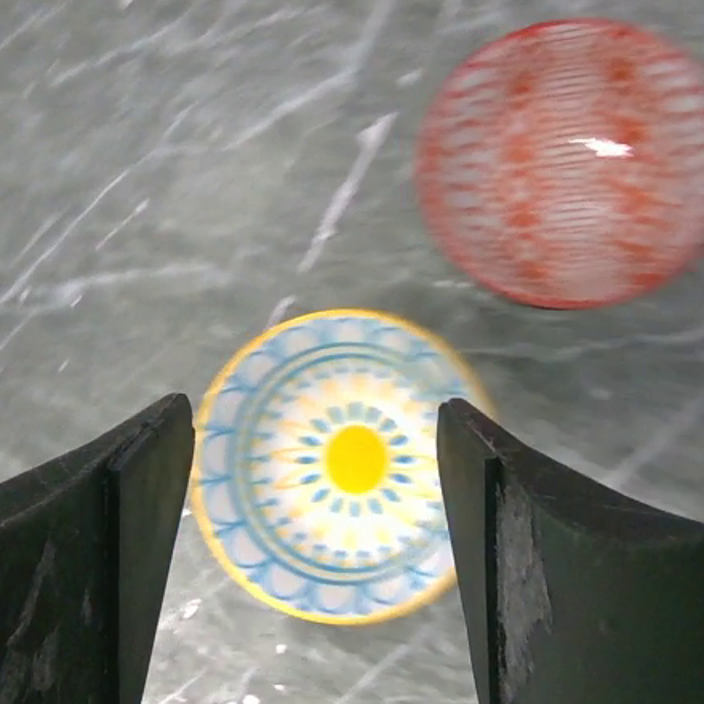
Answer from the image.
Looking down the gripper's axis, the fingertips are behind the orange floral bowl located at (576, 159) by 16.3cm.
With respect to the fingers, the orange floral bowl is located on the right.
